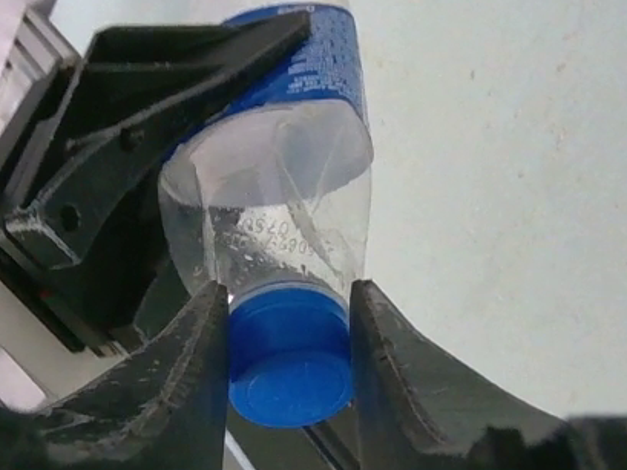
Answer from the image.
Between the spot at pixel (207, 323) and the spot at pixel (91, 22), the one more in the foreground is the spot at pixel (207, 323).
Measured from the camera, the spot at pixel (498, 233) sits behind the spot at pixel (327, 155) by 7.8 inches.
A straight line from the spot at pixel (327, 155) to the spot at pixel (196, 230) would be 1.7 inches long.
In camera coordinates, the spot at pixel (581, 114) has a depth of 14.0 inches.
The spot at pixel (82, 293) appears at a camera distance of 8.0 inches.
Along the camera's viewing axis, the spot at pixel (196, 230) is 7.2 inches out.
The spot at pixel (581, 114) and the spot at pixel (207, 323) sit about 11.9 inches from each other.
